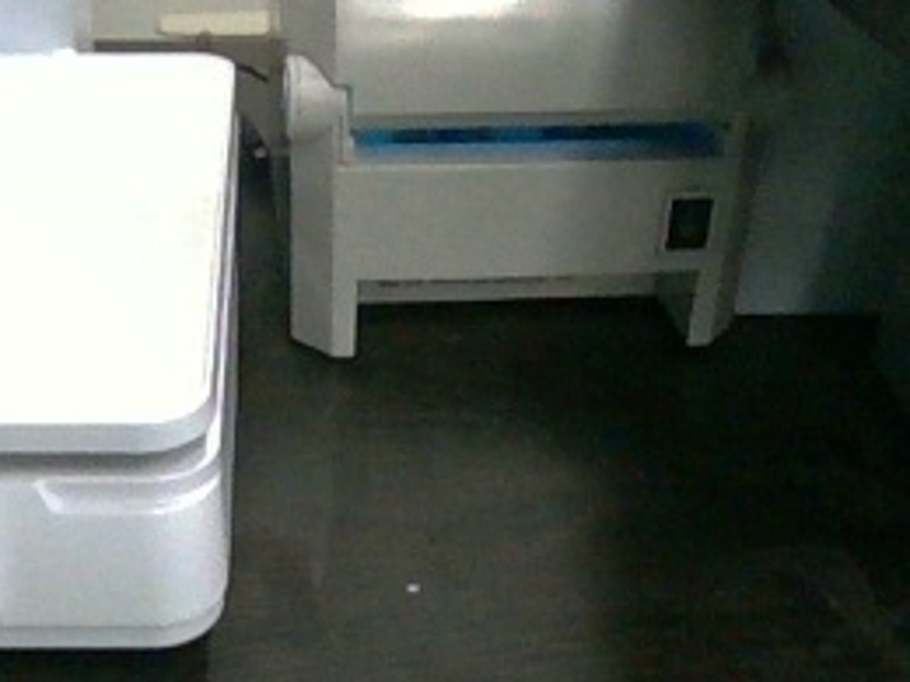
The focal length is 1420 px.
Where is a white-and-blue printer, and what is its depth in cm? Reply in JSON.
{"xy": [523, 15], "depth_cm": 49.0}
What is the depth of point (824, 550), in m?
0.456
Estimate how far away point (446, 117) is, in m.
0.503
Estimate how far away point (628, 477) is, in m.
0.492
